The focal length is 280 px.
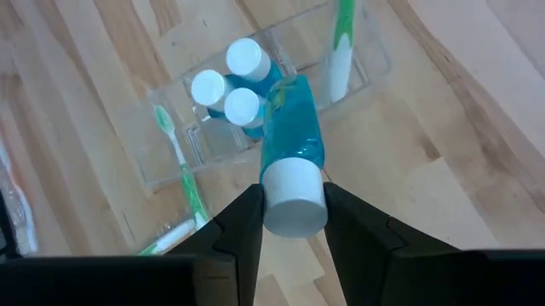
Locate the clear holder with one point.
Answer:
(358, 63)

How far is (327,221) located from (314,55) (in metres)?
0.190

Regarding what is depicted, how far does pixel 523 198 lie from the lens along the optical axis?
204 millimetres

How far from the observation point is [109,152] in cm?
30.2

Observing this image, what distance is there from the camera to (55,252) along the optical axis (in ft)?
1.045

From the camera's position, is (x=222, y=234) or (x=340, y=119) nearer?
(x=222, y=234)

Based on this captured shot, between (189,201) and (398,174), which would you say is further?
(189,201)

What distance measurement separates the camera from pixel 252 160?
26.0cm

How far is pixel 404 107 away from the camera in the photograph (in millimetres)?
227

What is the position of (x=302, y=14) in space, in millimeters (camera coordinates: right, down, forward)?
(28, -124, 250)

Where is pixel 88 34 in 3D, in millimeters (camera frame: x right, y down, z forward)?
(-209, -133, 313)

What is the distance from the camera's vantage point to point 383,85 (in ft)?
0.759

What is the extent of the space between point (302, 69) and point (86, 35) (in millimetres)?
256

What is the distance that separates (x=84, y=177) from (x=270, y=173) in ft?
0.978

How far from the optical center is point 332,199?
0.301ft

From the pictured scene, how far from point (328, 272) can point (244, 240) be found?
0.201 m

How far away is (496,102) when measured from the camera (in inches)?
8.27

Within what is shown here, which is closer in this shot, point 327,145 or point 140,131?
point 327,145
